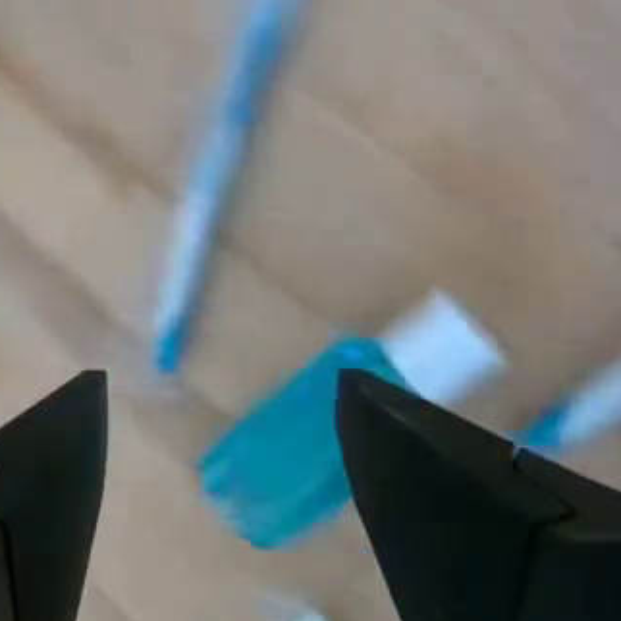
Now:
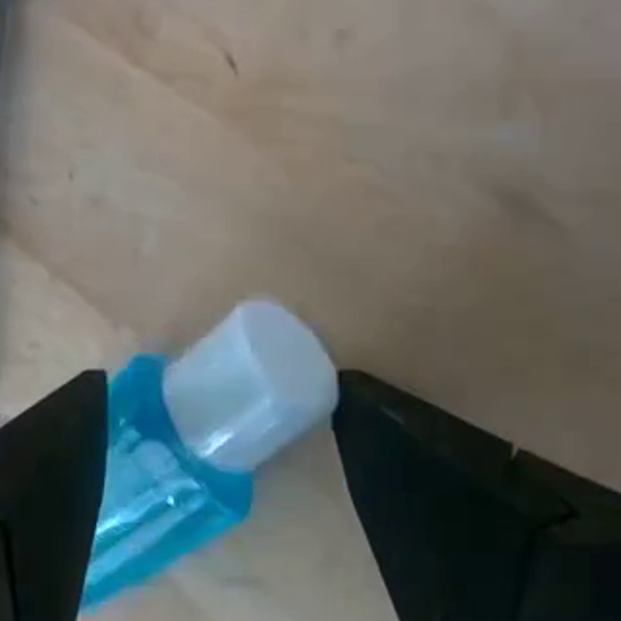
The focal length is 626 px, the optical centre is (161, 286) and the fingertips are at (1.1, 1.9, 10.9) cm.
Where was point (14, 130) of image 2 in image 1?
[248, 169]
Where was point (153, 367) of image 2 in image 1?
[367, 345]
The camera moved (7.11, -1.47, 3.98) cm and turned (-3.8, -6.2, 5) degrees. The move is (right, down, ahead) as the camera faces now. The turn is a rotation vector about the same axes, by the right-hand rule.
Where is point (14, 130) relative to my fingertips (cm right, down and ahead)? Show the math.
Match in image 1: (248, 169)
Lens distortion: small
Corrected for the turn = (248, 169) rotated by (3.8, 6.2, -5) degrees = (307, 112)
Disparity in x = 307 - 14 = 293 px
Pixels from centre = 307 - 161 = 146 px
Depth = (focal length · move right - pixels from centre · move ahead) / disparity = (626 · 7.11 - 146 · 3.98) / 293 = (4450.86 - 581.08) / 293 = 3869.78 / 293 = 13.2 cm
Right of the camera = (x - centre x) · depth / focal length = (14 - 161) · 13.2 / 626 = -3.1 cm
Down from the camera = (y - centre y) · depth / focal length = (130 - 286) · 13.2 / 626 = -3.3 cm
From the fingertips = (right, down, depth) - fingertips = (-3.1, -3.3, 13.2) - (1.1, 1.9, 10.9) = (-4.2, -5.2, 2.3) cm
If I closed now, would that point be between the fingertips? no
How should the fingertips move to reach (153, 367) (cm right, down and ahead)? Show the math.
Match in image 1: (367, 345)
Lens distortion: small
Corrected for the turn = (367, 345) rotated by (3.8, 6.2, -5) degrees = (447, 283)
Disparity in x = 447 - 153 = 294 px
Pixels from centre = 447 - 161 = 286 px
Depth = (focal length · move right - pixels from centre · move ahead) / disparity = (626 · 7.11 - 286 · 3.98) / 294 = (4450.86 - 1138.28) / 294 = 3312.58 / 294 = 11.3 cm
Right of the camera = (x - centre x) · depth / focal length = (153 - 161) · 11.3 / 626 = -0.1 cm
Down from the camera = (y - centre y) · depth / focal length = (367 - 286) · 11.3 / 626 = 1.5 cm
From the fingertips = (right, down, depth) - fingertips = (-0.1, 1.5, 11.3) - (1.1, 1.9, 10.9) = (-1.2, -0.4, 0.4) cm
If I closed now, would that point be between the fingertips? yes
